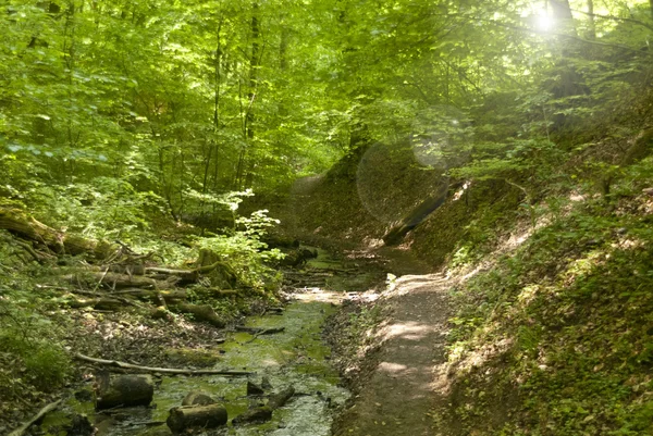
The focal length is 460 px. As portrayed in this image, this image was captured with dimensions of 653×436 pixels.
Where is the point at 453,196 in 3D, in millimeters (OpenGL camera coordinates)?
(4847, 832, -17656)

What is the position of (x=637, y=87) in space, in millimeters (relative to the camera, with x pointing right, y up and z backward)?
(7737, 3252, -11500)

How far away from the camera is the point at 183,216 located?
23.3 meters

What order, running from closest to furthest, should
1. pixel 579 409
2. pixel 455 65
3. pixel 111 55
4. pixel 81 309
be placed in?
pixel 579 409 → pixel 81 309 → pixel 111 55 → pixel 455 65

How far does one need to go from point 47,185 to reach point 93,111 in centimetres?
401

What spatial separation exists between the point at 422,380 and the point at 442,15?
17.1 feet

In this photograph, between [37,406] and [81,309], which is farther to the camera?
[81,309]

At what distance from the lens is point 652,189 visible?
5895 mm

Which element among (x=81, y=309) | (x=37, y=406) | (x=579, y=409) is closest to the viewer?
(x=579, y=409)

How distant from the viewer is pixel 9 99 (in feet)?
26.1

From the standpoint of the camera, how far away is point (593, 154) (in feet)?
35.1

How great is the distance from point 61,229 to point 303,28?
13846 mm

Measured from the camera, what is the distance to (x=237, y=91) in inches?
675

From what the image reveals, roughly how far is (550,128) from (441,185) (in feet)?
19.8

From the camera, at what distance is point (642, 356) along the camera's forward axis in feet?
15.2

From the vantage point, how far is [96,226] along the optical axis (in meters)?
10.7

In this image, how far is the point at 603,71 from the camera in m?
11.8

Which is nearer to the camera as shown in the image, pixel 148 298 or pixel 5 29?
pixel 5 29

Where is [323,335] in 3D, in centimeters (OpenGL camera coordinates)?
(-6, -264, -1037)

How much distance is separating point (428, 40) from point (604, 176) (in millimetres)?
3950

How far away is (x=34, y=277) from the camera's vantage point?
778 centimetres

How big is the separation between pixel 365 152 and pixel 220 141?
13034mm

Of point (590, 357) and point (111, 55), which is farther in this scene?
point (111, 55)
